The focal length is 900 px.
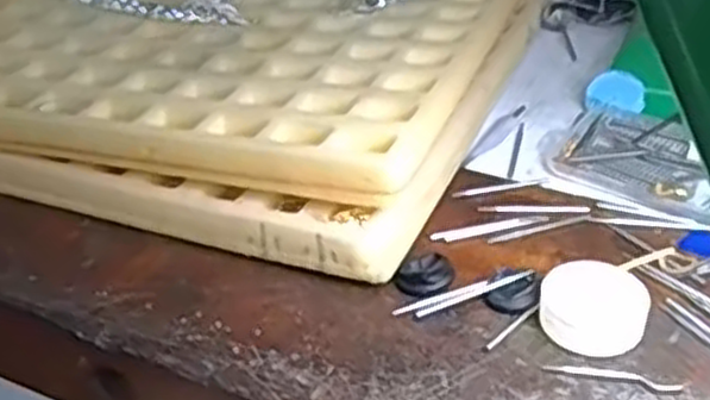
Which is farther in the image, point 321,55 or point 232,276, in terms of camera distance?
point 321,55

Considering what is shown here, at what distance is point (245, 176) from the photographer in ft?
1.04

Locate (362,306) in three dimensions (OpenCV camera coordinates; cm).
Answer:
(0.2, 3.6, 30.3)

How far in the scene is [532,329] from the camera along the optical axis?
11.50 inches

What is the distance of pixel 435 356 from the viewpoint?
283 mm

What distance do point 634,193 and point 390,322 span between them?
0.12m

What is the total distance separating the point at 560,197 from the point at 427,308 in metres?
0.09

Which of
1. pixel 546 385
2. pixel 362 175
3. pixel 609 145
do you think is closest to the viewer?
pixel 546 385

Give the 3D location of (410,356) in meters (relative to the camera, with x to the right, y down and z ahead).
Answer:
(0.017, 0.049, 0.282)

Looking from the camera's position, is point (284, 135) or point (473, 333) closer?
point (473, 333)

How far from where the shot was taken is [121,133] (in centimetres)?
33.1

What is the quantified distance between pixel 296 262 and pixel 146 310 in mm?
53

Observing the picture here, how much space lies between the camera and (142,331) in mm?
295

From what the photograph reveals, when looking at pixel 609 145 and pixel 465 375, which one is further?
pixel 609 145

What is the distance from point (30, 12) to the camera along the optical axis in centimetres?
43.5

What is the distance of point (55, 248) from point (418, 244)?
0.13 metres

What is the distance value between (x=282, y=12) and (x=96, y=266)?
0.17 m

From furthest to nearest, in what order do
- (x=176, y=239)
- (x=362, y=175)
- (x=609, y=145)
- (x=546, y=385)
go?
(x=609, y=145), (x=176, y=239), (x=362, y=175), (x=546, y=385)

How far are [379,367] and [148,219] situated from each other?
0.375 ft

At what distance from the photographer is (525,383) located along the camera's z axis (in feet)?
0.90

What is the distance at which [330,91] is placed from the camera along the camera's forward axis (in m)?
0.35

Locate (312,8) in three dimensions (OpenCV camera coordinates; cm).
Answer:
(-2.1, -9.2, 43.2)

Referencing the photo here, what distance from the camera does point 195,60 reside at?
0.39 m
